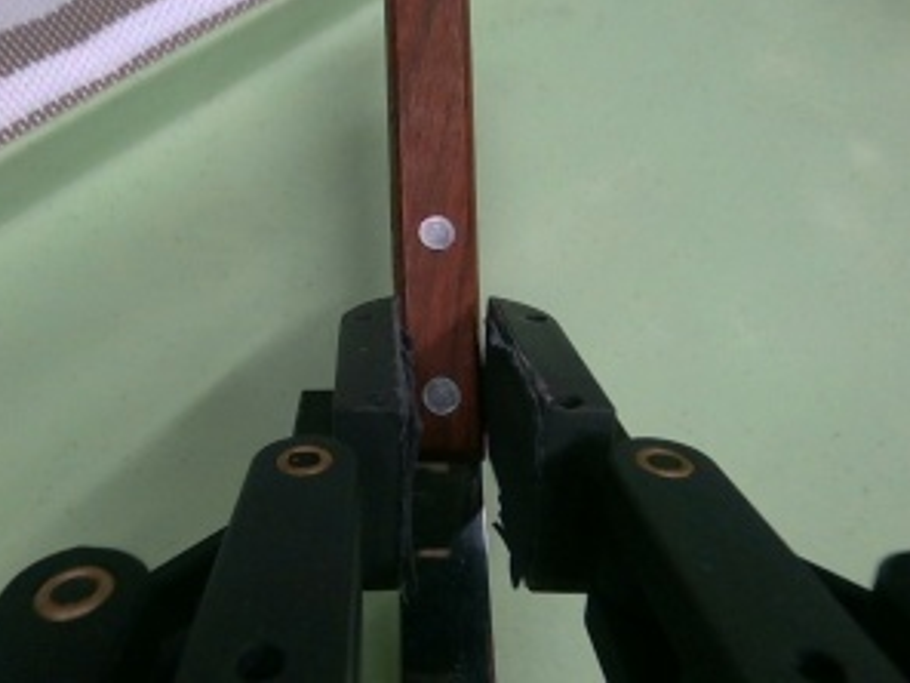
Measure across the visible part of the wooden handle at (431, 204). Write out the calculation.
Real size ≈ 1.2 cm
Opposite edges: (395, 206), (475, 203)
Size in pixels = sqrt((475 - 395)^2 + (206 - 203)^2) = 80 px
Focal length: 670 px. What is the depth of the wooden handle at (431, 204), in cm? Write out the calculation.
Depth = focal length * real size / size in pixels = 670 * 1.2 / 80 = 10.1 cm
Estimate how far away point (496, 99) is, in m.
0.164
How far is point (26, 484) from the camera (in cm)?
11.3
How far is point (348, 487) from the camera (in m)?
0.065
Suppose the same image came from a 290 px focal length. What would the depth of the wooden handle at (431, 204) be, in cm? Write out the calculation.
Depth = focal length * real size / size in pixels = 290 * 1.2 / 80 = 4.3 cm
